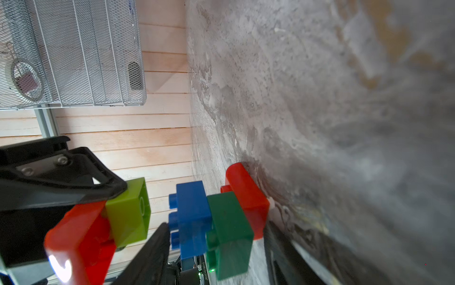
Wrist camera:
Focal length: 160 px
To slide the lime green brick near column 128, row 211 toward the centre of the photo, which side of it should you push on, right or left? left
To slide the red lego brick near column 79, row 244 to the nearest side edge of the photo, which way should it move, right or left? left
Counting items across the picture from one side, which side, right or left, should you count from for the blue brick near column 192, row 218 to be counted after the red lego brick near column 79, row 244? left
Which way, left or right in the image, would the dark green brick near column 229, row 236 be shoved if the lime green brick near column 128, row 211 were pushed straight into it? right
